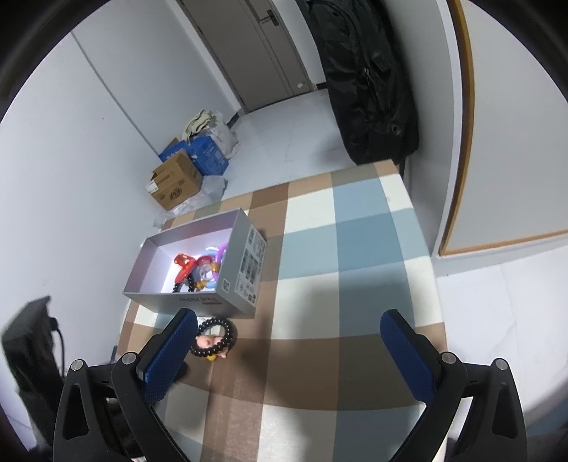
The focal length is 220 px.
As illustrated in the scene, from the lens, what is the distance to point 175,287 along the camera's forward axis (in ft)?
0.895

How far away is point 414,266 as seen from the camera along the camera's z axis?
17.5 cm

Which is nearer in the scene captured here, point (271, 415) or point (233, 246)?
point (271, 415)

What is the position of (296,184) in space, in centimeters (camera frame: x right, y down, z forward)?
(0.9, -9.0, 31.1)

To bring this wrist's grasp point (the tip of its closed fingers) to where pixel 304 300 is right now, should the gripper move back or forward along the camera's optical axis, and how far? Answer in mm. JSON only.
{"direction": "forward", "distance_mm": 72}

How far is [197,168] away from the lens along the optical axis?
1216 mm

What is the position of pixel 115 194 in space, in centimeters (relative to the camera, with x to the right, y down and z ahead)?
(-91.9, -27.4, 85.6)

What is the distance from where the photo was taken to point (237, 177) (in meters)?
1.286

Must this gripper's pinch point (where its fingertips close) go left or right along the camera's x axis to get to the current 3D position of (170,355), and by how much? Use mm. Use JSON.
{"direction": "left", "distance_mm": 51}

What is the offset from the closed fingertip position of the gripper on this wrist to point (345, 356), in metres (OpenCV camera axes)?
(0.043, 0.051, 0.027)

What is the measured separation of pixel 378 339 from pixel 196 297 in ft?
0.523

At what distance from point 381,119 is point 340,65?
12.5cm

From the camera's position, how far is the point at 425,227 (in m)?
0.469

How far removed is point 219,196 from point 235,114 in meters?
1.573

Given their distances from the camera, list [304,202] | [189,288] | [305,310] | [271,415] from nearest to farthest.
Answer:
[271,415]
[305,310]
[189,288]
[304,202]

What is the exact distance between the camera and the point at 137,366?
0.058 metres

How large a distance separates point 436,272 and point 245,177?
3.660 feet

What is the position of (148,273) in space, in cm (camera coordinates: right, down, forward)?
(-21.1, 3.9, 27.5)

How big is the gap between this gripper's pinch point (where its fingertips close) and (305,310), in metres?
0.070

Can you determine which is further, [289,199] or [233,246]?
[289,199]

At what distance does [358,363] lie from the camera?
14.9 cm

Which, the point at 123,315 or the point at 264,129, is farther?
the point at 264,129

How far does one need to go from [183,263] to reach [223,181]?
1041mm

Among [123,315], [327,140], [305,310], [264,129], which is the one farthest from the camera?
[264,129]

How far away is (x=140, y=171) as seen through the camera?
1.016 meters

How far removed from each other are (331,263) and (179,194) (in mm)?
1126

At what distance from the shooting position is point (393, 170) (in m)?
0.252
